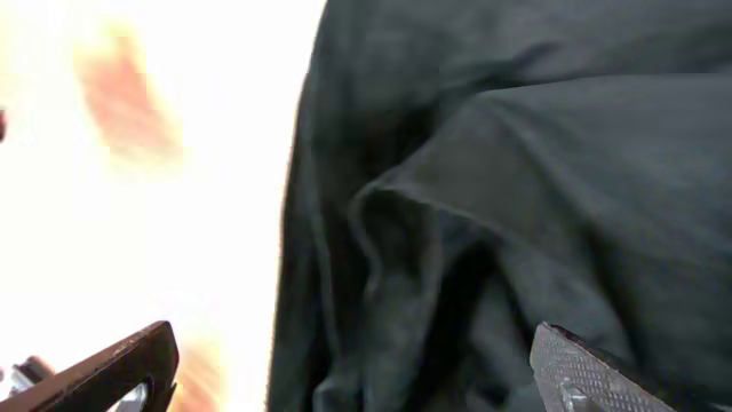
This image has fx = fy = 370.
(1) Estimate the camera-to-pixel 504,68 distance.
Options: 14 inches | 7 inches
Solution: 7 inches
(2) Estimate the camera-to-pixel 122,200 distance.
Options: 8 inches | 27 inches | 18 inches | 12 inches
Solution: 12 inches
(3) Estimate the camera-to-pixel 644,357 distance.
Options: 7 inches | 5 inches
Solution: 7 inches
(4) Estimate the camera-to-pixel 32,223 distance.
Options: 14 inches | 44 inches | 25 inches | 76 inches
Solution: 14 inches
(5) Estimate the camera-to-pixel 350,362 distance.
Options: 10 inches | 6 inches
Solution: 10 inches
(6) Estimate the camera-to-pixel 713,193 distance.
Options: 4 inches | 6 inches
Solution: 6 inches
